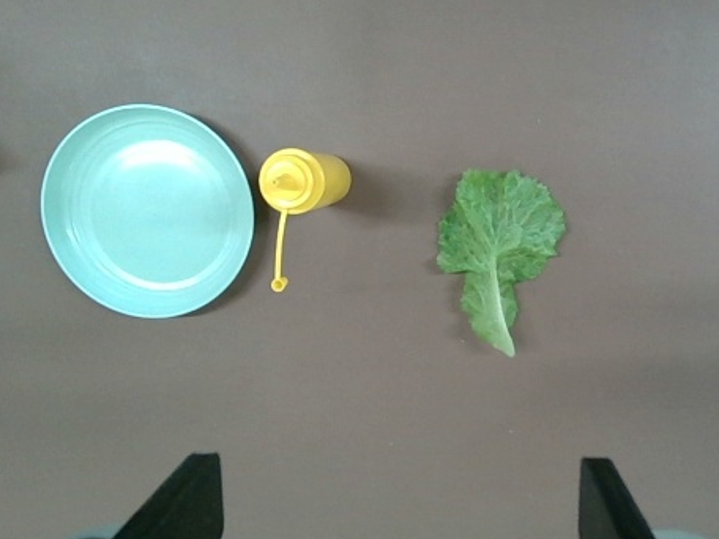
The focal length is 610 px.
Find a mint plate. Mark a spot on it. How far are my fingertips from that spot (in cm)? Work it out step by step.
Where the fingertips would meet: pixel (406, 472), depth: about 16.4 cm
Mint plate: pixel (147, 208), depth: about 57.8 cm
Ahead = object depth - fingertip depth = 57.8 - 16.4 = 41.4 cm
Right of the fingertips: about -27.4 cm
Down from the fingertips: about -9.9 cm
Straight-line distance = sqrt(ahead^2 + right^2 + down^2) = sqrt(41.4^2 + (-27.4)^2 + (-9.9)^2) = 50.6 cm
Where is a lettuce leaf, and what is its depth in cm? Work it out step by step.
Position in the image: (497, 240)
Opposite edges: (466, 315), (524, 175)
Apparent span = sqrt((524 - 466)^2 + (315 - 175)^2) = 152 px
Physical span: about 14.2 cm
Depth = focal length * physical span / apparent span = 610 * 14.2 / 152 = 57.0 cm
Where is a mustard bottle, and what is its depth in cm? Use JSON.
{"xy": [305, 183], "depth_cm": 43.1}
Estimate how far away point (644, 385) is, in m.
0.606
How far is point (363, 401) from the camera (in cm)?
61.1
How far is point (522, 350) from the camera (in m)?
0.602
